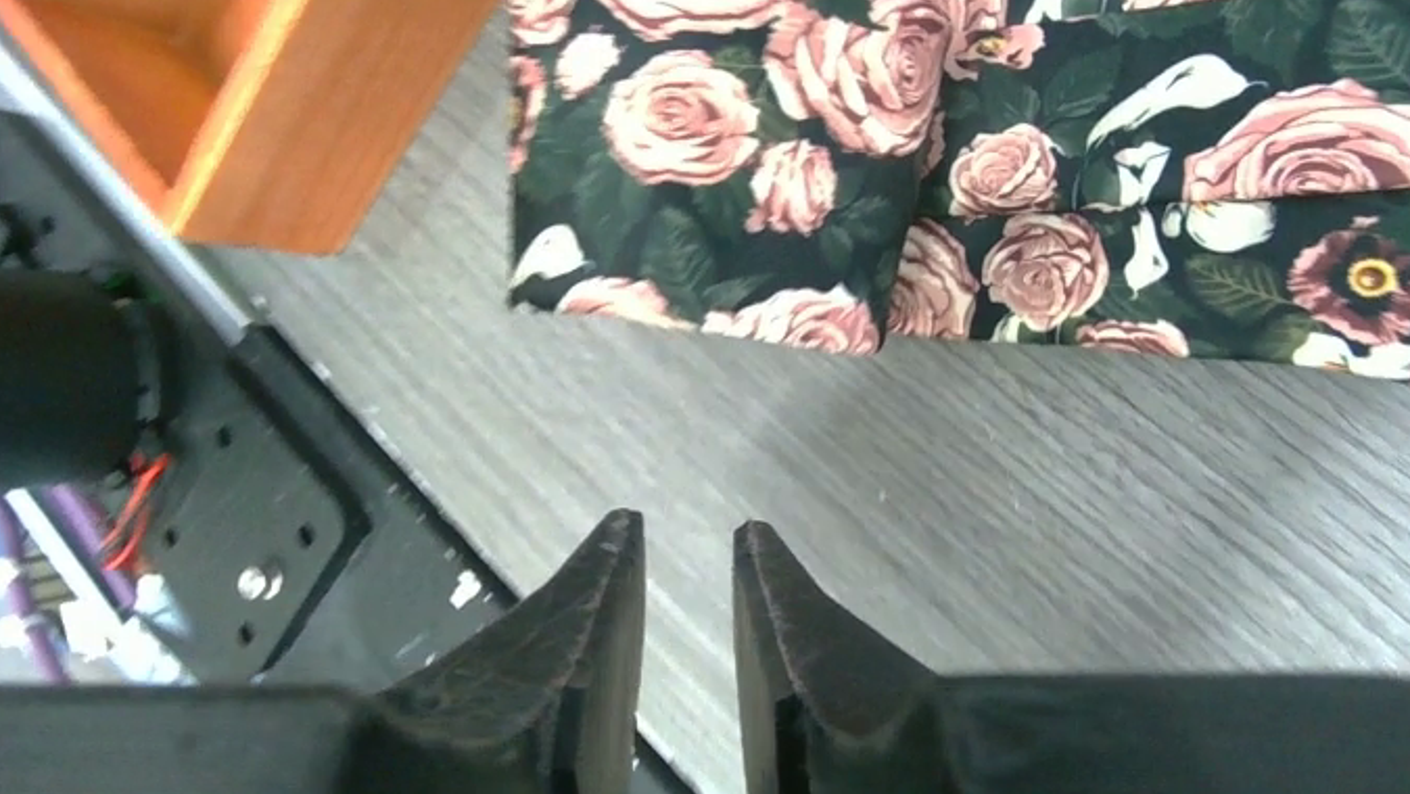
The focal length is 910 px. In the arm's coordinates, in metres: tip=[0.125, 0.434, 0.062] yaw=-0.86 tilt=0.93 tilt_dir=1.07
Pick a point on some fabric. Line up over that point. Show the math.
Fabric: pixel (1214, 153)
Where the gripper would land: (788, 509)
Offset right in the picture ≈ 0.078 m
Offset up in the picture ≈ 0.063 m
Picture right, in the arm's axes = (cos(yaw), sin(yaw)) = (cos(-0.86), sin(-0.86)) = (0.652, -0.758)
Picture up, in the arm's axes = (-sin(yaw), cos(yaw)) = (0.758, 0.652)
Move = offset right × picture right + offset up × picture up = 0.078 × (0.652, -0.758) + 0.063 × (0.758, 0.652) = (0.099, -0.018) m
Goal = tip + move = (0.125, 0.434) + (0.099, -0.018) = (0.224, 0.416) m
Length of the move = √(0.099² + (-0.018)²) = 0.101 m
Lined up before the move (within 0.02 m)? 0.101 ≥ 0.02, so no
